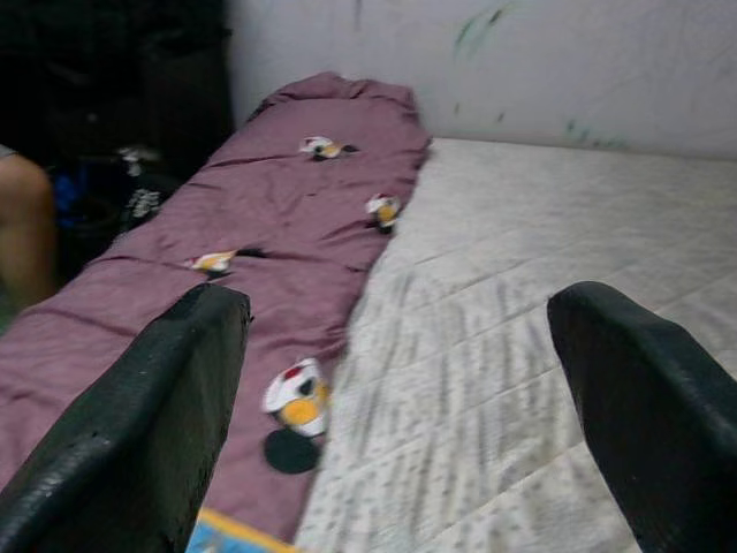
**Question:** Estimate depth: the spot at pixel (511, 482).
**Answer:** Approximately 0.450 metres.

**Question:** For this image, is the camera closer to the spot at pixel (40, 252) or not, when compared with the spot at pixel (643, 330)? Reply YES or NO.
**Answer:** NO

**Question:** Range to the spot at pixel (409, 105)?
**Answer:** It's roughly 1.207 metres from the lens.

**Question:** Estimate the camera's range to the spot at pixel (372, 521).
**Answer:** 0.418 metres, roughly.

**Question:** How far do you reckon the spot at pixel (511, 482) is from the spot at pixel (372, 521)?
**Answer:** Close to 0.138 metres.

